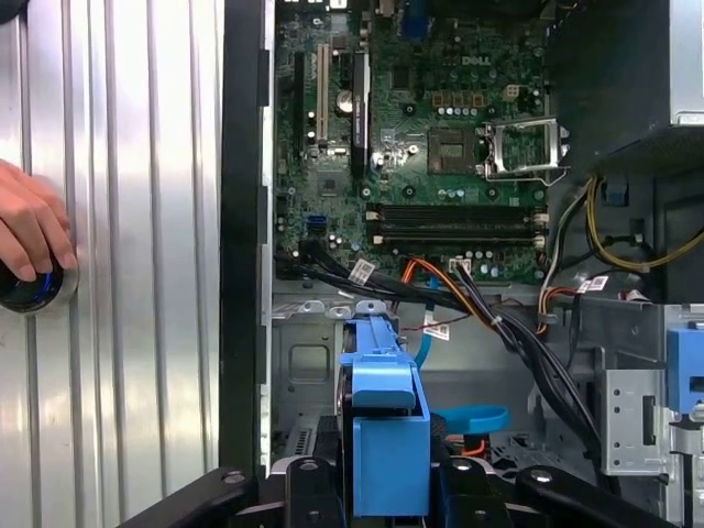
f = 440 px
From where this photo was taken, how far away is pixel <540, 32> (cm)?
40.1
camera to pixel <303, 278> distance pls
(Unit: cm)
38.8
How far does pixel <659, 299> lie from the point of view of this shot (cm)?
38.8
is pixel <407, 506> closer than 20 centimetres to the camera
Yes.
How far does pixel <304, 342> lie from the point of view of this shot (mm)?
406
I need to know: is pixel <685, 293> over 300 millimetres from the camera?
Yes.
